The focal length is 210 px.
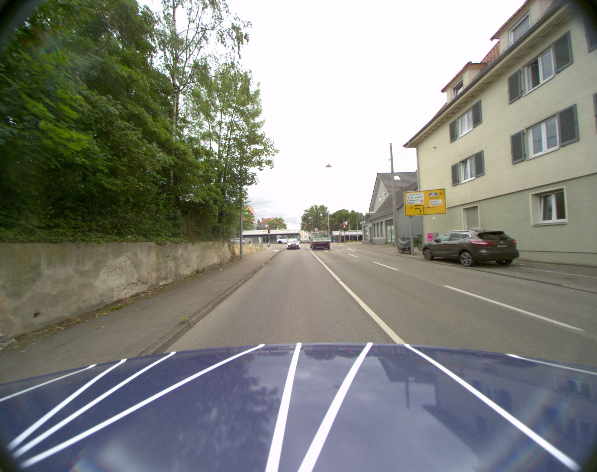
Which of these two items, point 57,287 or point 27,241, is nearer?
point 27,241

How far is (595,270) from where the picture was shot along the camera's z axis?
7.31 meters

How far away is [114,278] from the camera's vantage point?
5.14m

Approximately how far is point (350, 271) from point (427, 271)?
323cm

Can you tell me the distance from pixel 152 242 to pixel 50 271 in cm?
291

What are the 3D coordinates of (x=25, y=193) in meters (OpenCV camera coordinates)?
(-4.51, -0.75, 3.45)

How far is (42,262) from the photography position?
3.71 meters

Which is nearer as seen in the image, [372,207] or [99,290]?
[99,290]

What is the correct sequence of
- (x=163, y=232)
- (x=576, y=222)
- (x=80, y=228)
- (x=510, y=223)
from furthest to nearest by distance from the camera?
(x=510, y=223) > (x=576, y=222) > (x=163, y=232) > (x=80, y=228)

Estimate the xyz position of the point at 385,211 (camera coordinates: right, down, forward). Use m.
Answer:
(10.59, -3.25, 25.81)

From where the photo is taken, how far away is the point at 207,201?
912cm

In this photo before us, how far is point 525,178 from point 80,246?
15.9 metres

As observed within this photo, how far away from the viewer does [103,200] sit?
4.67 metres

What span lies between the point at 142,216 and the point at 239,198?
28.1 feet

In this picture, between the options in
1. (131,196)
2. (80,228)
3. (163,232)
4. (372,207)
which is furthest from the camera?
(372,207)

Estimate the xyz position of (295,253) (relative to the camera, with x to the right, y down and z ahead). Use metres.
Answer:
(-0.41, 1.52, 21.61)

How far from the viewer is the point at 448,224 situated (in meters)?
14.4

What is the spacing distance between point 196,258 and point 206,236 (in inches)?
61.3

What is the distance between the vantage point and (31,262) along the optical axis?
11.7 feet

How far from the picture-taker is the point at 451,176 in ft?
45.3

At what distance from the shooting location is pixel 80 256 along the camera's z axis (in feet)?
14.3

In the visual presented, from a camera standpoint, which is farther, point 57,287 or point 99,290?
point 99,290

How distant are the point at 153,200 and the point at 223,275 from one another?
4.20m
